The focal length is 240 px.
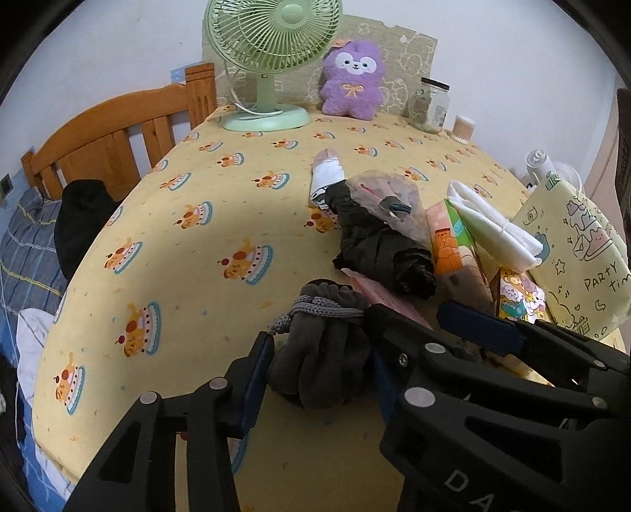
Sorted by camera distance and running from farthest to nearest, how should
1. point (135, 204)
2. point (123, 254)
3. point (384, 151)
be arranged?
point (384, 151) → point (135, 204) → point (123, 254)

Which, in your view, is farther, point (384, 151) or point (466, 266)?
point (384, 151)

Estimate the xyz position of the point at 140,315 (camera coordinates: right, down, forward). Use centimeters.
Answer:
(-11.6, 2.6, 12.6)

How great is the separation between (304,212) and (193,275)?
0.347 ft

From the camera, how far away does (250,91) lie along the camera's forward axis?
470 millimetres

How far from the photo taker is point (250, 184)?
23.0 centimetres

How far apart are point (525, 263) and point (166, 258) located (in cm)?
26.7

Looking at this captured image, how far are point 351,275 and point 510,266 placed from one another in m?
0.127

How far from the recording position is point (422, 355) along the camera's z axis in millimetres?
66

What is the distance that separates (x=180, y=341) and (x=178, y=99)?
2.069 ft

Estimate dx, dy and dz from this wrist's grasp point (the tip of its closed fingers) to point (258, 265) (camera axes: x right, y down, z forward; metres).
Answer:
(-0.040, -0.041, 0.031)

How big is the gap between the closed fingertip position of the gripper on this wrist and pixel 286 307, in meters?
0.027

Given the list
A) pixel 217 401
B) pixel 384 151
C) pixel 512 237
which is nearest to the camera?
pixel 217 401

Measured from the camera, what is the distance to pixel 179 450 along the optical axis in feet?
0.267

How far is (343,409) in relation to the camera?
0.349 feet

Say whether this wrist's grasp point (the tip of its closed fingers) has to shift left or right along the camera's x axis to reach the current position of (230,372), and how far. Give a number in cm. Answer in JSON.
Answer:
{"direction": "left", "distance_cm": 3.2}

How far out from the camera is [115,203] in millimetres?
560

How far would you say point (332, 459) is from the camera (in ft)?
0.294

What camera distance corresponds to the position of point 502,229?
0.434 ft

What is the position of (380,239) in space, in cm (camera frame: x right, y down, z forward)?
(3.6, -2.1, 13.9)

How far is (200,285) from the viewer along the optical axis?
5.79 inches

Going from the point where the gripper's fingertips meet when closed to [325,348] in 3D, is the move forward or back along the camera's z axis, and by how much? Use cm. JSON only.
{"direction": "back", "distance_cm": 3.5}

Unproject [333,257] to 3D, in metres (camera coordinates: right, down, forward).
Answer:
(0.011, -0.013, 0.173)

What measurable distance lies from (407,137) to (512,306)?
40.8cm

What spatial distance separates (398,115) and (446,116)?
15.9 centimetres

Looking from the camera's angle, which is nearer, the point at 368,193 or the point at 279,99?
the point at 368,193

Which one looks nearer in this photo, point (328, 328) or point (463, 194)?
point (328, 328)
